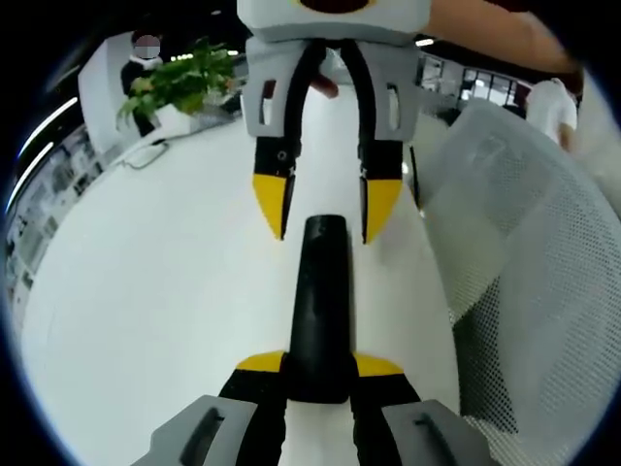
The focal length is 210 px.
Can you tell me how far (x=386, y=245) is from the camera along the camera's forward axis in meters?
0.181

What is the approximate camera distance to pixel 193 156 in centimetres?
33.8

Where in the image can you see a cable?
(146, 153)

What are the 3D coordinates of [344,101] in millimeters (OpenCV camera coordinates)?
(87, -545, 604)

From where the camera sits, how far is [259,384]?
2.71 inches

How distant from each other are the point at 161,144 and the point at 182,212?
52.3 cm

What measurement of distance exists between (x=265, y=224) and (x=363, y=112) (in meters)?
0.142

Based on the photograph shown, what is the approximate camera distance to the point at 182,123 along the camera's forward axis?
17.32 inches

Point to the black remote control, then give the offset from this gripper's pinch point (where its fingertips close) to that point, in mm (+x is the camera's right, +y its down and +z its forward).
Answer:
(318, 311), offset (1, -13, 0)

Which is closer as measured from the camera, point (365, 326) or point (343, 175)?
point (365, 326)

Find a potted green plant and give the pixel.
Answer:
(179, 83)

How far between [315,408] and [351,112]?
0.636 metres

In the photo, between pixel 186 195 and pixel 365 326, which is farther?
pixel 186 195

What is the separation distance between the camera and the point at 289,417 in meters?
0.097

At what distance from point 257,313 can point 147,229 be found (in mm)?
214

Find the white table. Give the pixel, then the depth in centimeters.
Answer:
(155, 320), 13.2 centimeters

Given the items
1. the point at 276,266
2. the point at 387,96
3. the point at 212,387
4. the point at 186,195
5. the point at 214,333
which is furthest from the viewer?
the point at 186,195

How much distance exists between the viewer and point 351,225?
197 millimetres

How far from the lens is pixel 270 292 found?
6.08 inches

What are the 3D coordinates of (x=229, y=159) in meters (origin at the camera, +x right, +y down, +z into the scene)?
(-0.157, -0.156, 0.303)

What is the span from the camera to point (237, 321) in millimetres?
139
